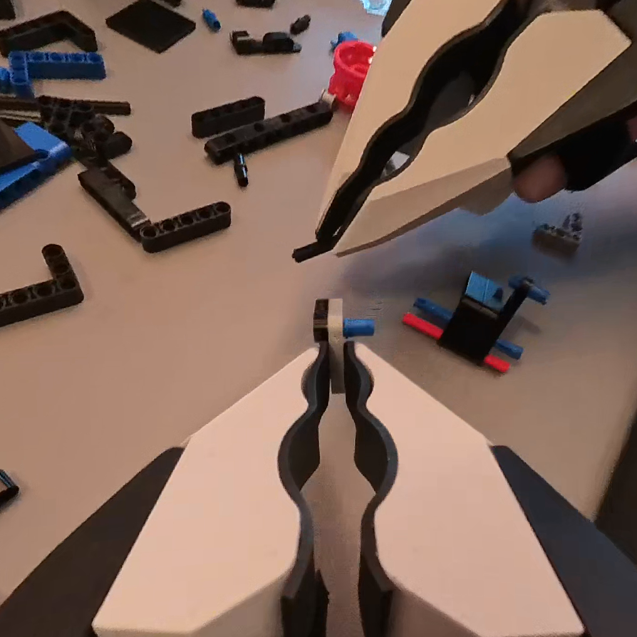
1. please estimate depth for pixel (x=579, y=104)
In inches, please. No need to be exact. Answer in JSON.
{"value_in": 6}
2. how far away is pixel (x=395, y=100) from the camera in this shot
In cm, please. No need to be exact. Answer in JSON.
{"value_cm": 18}
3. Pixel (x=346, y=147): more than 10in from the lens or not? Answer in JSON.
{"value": false}
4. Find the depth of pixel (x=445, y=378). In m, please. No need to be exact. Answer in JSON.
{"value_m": 0.20}
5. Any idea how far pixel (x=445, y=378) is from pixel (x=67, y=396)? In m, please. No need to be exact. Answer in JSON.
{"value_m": 0.14}
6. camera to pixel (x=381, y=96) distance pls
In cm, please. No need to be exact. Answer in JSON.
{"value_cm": 18}
